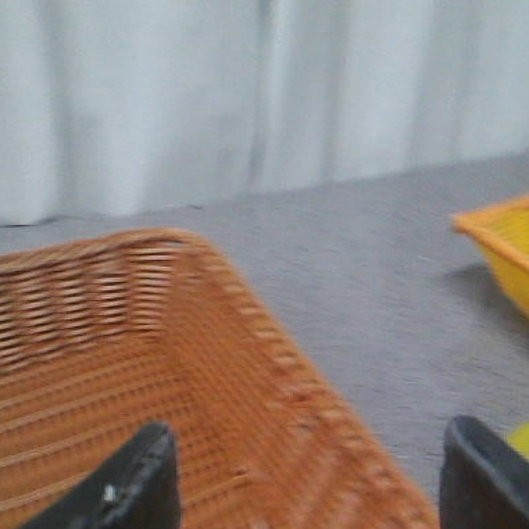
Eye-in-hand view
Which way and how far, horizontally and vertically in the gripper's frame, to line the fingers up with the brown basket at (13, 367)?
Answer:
left: 164 millimetres / down: 97 millimetres
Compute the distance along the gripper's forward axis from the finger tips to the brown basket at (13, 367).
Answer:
about 258 millimetres
